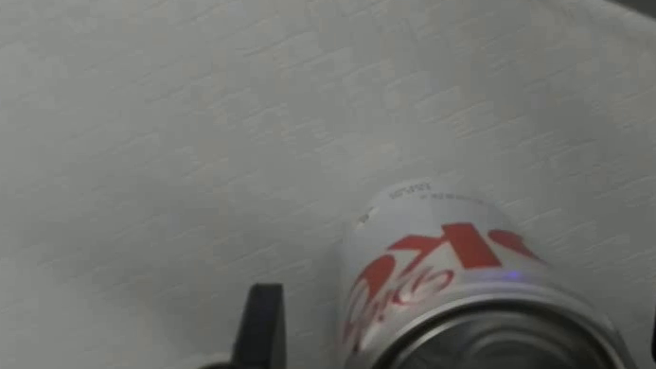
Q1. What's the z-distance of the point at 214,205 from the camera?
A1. Maybe 222 mm.

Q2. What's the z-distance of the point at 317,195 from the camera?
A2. Maybe 221 mm.

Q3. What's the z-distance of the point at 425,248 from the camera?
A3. Maybe 150 mm.

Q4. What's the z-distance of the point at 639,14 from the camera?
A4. Maybe 208 mm.

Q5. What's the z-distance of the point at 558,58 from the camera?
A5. Maybe 211 mm.

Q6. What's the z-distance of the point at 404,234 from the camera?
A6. Maybe 162 mm.

